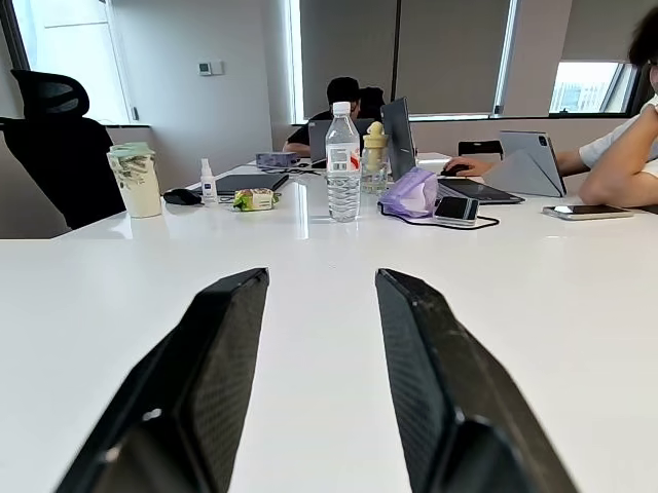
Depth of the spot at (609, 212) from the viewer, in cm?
Around 60.2 centimeters

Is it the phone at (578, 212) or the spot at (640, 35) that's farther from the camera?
The spot at (640, 35)

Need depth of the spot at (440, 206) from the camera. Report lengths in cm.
Around 64.2 centimeters

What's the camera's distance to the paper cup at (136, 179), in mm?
Around 624 millimeters

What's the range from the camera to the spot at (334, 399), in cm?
Around 22.6 centimeters

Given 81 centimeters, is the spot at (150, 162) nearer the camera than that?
Yes

